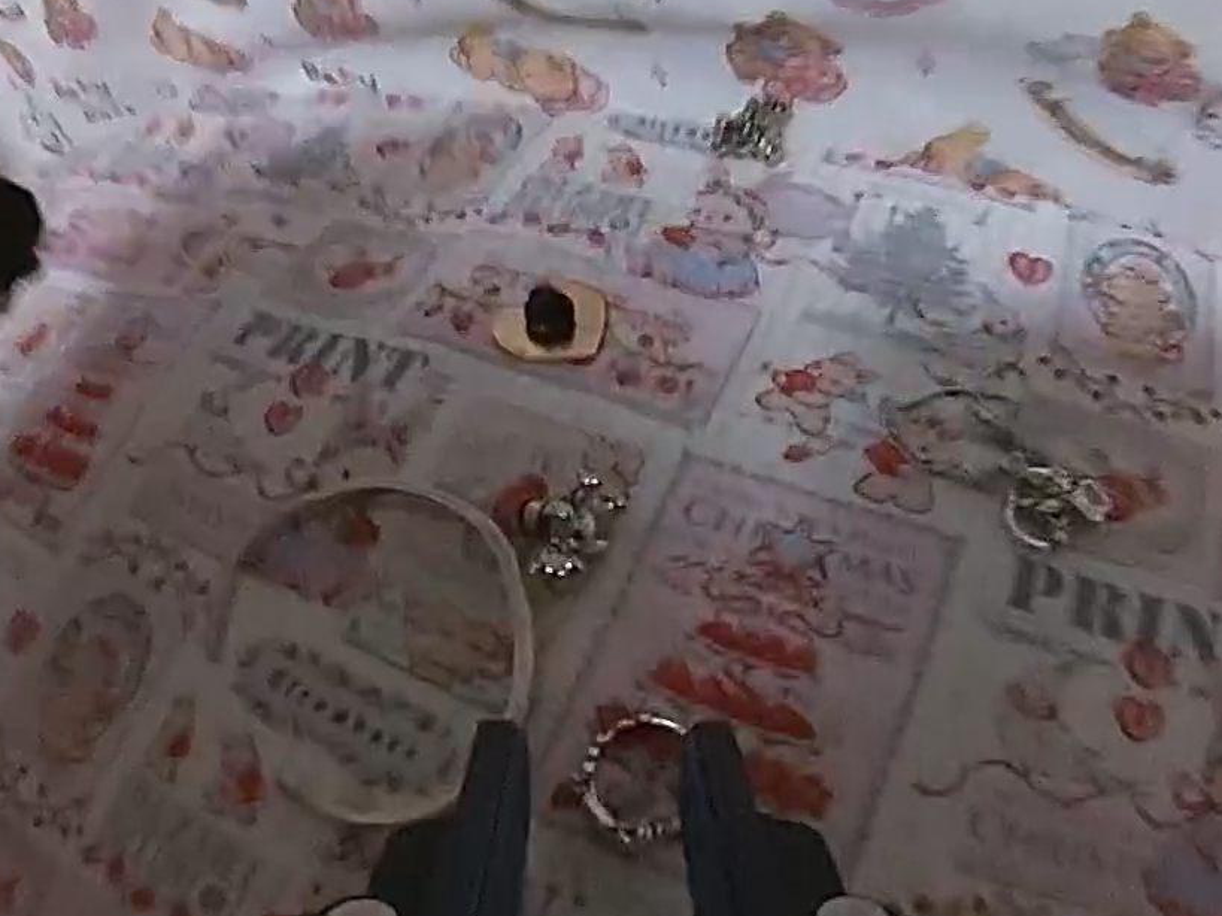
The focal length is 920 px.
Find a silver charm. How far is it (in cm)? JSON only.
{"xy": [563, 525], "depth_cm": 16.3}
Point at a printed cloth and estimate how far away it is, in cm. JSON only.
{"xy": [1209, 48], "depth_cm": 13.4}
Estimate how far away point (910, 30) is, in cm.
16.8
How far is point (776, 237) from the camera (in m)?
0.195
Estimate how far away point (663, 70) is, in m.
0.213
